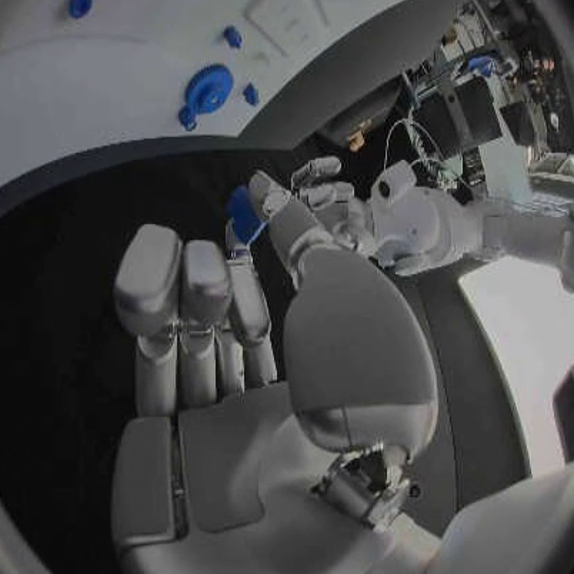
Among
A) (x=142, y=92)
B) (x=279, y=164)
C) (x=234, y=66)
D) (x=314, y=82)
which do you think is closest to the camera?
(x=142, y=92)

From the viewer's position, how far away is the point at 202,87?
155mm

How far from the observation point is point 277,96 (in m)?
0.286

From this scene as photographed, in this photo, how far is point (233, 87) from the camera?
199 millimetres

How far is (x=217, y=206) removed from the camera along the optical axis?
72.3 cm

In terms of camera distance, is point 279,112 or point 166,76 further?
point 279,112

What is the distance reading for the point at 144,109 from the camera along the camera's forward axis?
0.440 ft

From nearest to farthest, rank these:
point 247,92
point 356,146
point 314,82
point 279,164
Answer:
point 247,92 → point 314,82 → point 279,164 → point 356,146

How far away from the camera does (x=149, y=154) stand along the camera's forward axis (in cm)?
20.8

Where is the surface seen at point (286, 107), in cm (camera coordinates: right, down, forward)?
(0.2, -31.1, 34.8)

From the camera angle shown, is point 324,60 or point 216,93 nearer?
point 216,93

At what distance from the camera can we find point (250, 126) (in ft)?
1.100

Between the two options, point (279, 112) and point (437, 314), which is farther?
point (437, 314)

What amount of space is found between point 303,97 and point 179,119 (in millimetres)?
287

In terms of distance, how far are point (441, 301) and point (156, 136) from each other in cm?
248.3

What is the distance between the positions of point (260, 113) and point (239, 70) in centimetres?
14.8

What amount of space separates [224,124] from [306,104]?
23.1 centimetres

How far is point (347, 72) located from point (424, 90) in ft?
3.336

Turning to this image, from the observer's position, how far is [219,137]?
0.984 feet

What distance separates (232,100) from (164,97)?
0.368 feet

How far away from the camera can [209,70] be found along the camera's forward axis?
0.469ft

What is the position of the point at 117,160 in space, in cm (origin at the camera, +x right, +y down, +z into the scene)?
(-21.7, -12.9, 16.7)

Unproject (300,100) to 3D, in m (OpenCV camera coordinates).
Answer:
(0.034, -0.328, 0.347)
